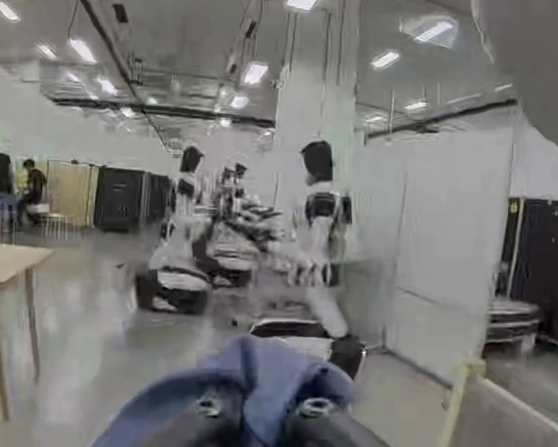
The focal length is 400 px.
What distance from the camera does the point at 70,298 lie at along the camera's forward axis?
3.488 meters

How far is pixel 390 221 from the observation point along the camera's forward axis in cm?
323.4

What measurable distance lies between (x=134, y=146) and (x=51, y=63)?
2.683m

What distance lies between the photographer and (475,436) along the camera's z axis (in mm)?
782

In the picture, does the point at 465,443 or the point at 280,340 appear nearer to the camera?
the point at 465,443

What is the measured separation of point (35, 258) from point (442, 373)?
2682mm

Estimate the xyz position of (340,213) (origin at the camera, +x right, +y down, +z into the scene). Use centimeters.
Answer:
(35.1, -5.8, 225.1)

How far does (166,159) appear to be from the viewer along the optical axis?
8.283m

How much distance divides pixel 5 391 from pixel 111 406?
0.587 metres

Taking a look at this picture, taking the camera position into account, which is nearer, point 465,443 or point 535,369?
point 465,443

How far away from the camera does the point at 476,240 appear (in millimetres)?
2354

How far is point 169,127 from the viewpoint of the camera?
8.382 meters

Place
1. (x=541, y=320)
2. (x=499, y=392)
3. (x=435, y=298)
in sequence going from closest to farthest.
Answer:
1. (x=499, y=392)
2. (x=435, y=298)
3. (x=541, y=320)

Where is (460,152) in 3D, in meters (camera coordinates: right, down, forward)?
(1.256, -0.482, 2.524)

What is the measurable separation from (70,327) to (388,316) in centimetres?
260.0

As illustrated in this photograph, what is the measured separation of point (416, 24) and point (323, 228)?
6776 mm

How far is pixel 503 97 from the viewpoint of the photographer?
739.8 cm

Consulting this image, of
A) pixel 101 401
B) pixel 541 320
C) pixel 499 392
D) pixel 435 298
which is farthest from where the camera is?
pixel 541 320

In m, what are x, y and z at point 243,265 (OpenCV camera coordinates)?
(-0.435, 0.505, 4.771)

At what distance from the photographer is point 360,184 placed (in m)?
3.783

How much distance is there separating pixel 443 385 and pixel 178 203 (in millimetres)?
2653

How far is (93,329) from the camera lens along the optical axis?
2887 mm

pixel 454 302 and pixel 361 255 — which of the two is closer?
pixel 454 302
